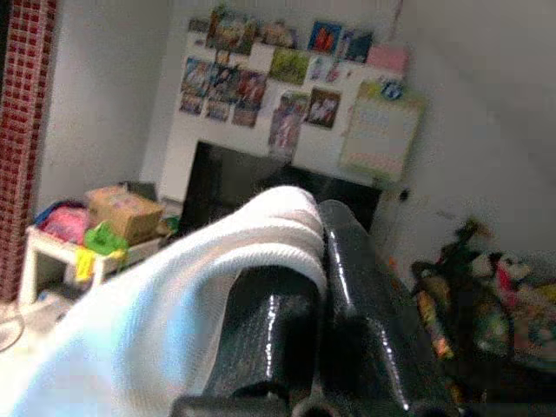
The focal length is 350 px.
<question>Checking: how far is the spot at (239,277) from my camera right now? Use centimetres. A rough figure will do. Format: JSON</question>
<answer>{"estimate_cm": 6}</answer>
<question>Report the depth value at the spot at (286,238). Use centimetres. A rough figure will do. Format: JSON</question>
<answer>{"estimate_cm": 6}</answer>
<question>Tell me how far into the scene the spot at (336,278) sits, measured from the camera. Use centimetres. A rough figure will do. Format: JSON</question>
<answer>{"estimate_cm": 6}</answer>
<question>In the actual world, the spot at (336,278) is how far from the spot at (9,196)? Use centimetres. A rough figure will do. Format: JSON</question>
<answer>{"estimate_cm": 184}</answer>
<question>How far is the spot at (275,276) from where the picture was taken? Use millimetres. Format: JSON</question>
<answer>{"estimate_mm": 59}</answer>
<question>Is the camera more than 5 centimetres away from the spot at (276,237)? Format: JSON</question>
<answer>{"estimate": true}</answer>
